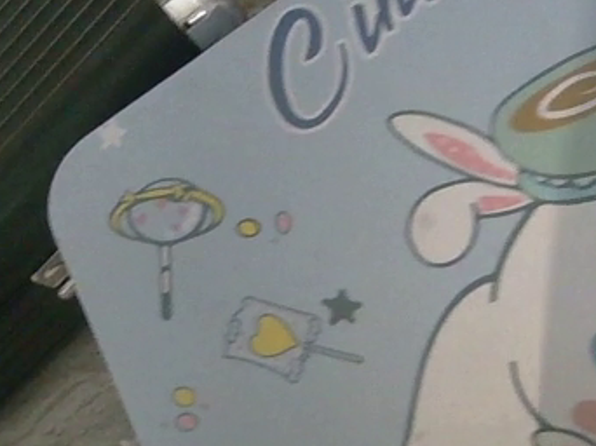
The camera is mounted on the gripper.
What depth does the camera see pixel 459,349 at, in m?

Looks like 0.098 meters.

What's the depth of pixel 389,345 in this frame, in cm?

It's about 10.1 centimeters away.

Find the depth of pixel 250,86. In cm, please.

The camera is 12.4 centimeters from pixel 250,86.

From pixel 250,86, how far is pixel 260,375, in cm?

roughly 5.1 centimeters

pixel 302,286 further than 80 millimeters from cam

Yes

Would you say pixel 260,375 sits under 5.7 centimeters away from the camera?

No

